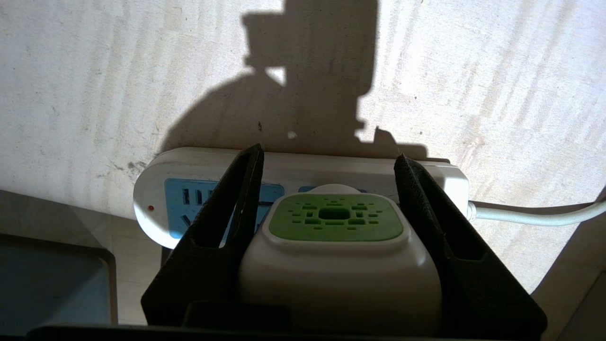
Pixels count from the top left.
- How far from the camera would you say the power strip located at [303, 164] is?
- 16.2 cm
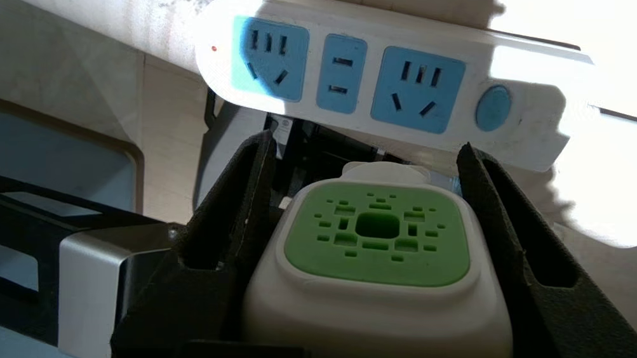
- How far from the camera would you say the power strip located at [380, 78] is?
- 19.3 cm
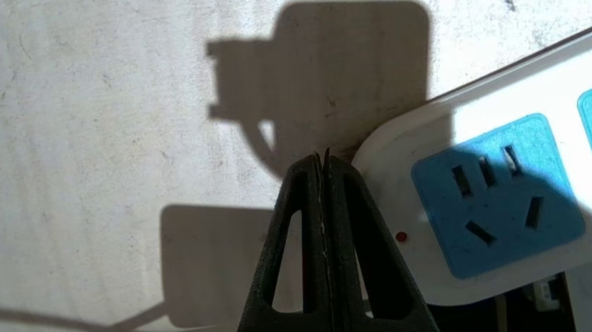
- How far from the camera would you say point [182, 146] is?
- 14.6 cm
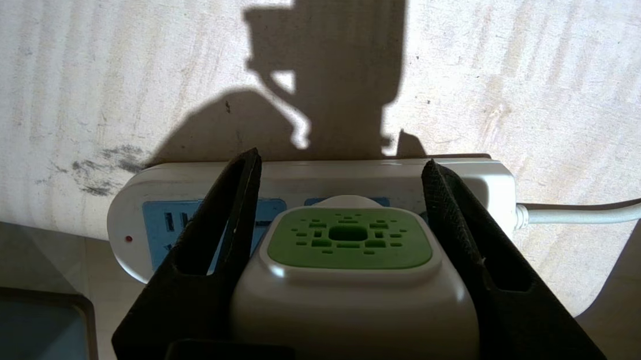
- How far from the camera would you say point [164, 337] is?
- 6.5 cm
